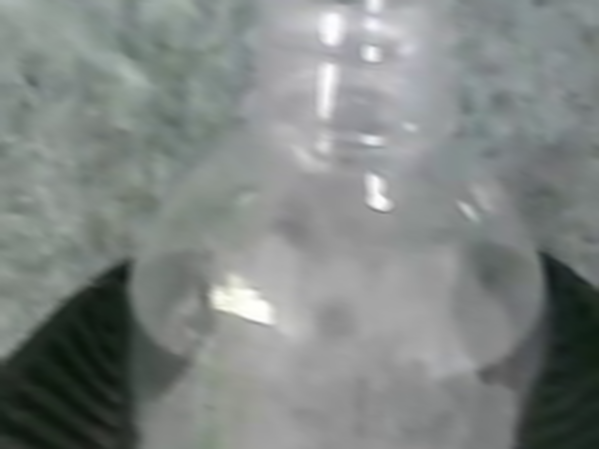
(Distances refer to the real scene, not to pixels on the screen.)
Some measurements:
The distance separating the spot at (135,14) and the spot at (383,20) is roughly 3 cm.
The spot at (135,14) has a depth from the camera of 11 cm.
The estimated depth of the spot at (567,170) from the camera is 12 cm.
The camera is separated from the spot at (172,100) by 12 cm.
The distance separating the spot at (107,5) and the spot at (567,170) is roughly 6 cm.
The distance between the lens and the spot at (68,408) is 10 cm.
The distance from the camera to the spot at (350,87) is 11 cm.
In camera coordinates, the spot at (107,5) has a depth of 11 cm.
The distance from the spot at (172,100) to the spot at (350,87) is 2 cm.
